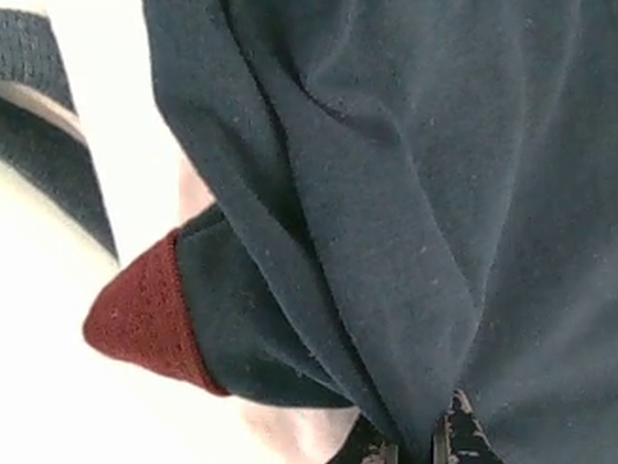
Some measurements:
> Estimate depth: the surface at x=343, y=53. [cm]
about 12.1 centimetres
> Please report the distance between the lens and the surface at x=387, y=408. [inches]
about 4.4 inches
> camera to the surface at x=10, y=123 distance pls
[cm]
about 15.0 centimetres
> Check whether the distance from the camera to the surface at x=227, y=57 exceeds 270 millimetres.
no
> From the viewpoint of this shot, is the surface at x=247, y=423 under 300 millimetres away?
yes
